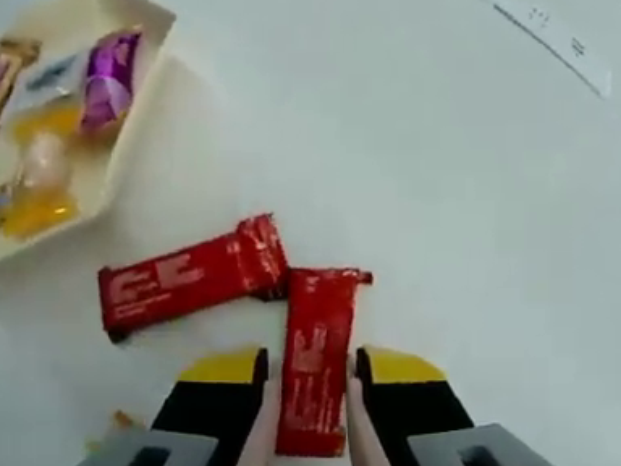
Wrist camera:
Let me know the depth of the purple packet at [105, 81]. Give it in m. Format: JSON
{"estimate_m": 0.153}
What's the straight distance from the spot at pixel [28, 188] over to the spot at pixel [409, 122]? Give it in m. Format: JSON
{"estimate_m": 0.215}
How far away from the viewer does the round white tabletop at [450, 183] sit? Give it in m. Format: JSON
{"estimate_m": 0.165}
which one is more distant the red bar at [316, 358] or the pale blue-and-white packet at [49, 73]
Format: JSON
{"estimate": "pale blue-and-white packet"}
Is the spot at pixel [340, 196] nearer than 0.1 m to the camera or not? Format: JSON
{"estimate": false}
